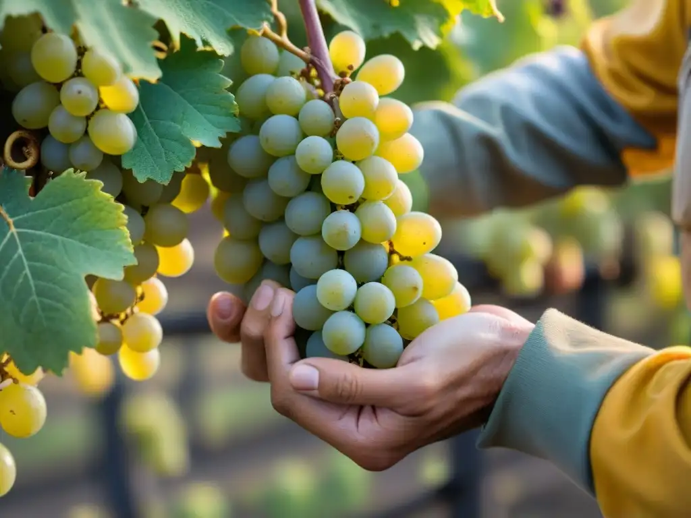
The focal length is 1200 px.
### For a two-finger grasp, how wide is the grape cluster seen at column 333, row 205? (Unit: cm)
9.3 centimeters

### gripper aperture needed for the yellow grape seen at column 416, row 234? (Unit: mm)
18 millimeters

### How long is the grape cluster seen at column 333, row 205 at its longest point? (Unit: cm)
14.5 centimeters

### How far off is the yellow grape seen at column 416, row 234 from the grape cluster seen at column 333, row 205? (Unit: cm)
3.7 centimeters

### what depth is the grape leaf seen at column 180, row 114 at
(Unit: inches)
18.4 inches

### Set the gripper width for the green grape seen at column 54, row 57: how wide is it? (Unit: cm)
1.9 centimeters

